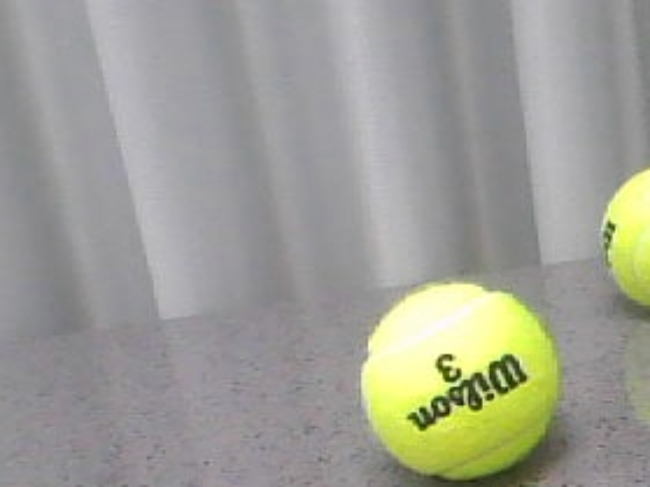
From the look of it, the ball near <460, 376> is 14.4 inches from the camera.
The ball near <460, 376> measures 2.6 inches across.
